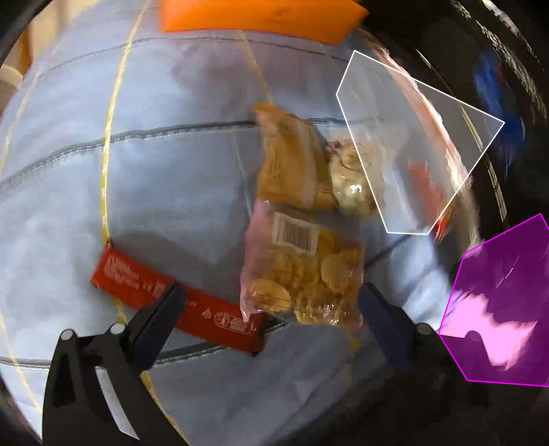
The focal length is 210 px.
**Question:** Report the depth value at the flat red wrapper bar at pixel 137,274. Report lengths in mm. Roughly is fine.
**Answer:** It's about 106 mm away.

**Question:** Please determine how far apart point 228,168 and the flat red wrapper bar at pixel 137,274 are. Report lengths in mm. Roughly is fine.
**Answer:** ~97 mm

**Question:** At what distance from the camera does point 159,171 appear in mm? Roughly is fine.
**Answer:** Approximately 127 mm.

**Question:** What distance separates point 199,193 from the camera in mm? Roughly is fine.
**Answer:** Estimated at 138 mm.

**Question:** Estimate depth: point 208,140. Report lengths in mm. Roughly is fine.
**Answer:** I'd estimate 146 mm.

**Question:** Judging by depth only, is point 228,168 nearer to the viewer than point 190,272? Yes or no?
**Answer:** no

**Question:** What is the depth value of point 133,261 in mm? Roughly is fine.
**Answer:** Roughly 107 mm.

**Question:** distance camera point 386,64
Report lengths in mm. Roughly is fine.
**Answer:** I'd say 349 mm.

